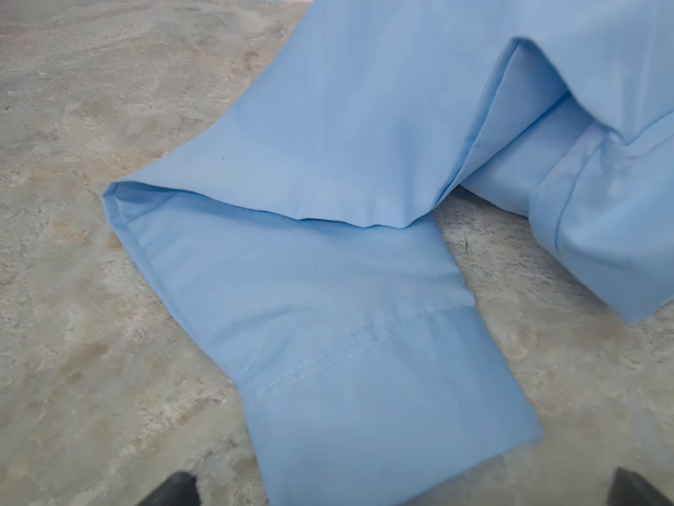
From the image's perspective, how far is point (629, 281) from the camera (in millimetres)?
131

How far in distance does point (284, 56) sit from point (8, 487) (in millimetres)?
210

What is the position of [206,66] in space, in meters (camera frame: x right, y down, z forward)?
(-0.092, -0.129, 0.337)

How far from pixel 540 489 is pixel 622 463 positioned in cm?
3.1

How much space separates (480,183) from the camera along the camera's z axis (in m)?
0.185

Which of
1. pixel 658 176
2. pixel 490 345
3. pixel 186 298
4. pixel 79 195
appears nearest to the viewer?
pixel 658 176

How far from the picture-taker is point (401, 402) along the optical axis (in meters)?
0.142

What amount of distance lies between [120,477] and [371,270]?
0.107 m

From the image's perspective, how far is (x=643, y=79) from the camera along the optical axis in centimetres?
12.2

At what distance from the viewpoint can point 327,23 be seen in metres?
0.239

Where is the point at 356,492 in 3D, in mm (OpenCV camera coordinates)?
(7, 67, 130)

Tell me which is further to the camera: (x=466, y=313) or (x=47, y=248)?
(x=47, y=248)

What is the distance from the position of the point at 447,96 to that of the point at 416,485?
152 mm

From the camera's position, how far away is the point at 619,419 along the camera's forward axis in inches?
5.54

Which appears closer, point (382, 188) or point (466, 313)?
point (466, 313)

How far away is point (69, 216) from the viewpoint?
0.242 m

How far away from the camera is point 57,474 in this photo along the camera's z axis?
0.519ft

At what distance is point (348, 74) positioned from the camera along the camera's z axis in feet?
0.747

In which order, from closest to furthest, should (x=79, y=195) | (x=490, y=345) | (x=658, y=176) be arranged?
(x=658, y=176) → (x=490, y=345) → (x=79, y=195)

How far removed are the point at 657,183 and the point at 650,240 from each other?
0.017 metres

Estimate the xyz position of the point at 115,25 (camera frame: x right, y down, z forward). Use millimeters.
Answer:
(-179, -178, 393)

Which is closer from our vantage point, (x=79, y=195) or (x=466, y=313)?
(x=466, y=313)

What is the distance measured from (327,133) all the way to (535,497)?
0.581 ft
